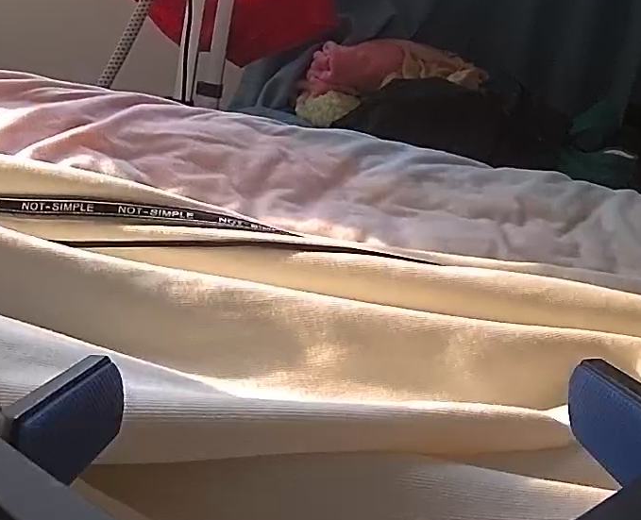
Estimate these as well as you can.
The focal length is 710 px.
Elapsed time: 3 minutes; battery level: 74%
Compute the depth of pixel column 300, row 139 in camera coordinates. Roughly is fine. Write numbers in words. Sixty-two centimetres
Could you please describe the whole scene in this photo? A cream, finely ribbed fabric with a black strip of white lettering lies in folds across the foreground, with a paler, wrinkled cloth behind it, and sunlight falls over both. Two blue-padded gripper fingers reach in from the lower corners. In the shadowy background there are a pink bundle, dark fabric, something red and some pale upright poles.
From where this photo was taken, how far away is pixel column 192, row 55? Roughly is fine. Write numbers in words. One hundred twelve centimetres
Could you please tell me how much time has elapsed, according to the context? The elapsed time is 3 minutes.
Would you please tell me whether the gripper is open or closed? It is open.
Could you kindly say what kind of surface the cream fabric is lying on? It appears to be lying on a bed with a pale, wrinkled cover.
